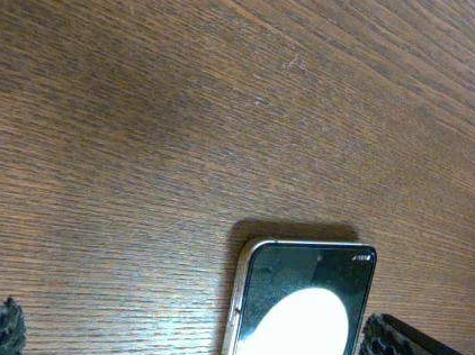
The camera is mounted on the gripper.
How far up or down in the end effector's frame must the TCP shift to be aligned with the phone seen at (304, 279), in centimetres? 2.5 down
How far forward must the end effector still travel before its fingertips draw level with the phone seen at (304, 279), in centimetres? 5.3
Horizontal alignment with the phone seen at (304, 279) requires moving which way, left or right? right
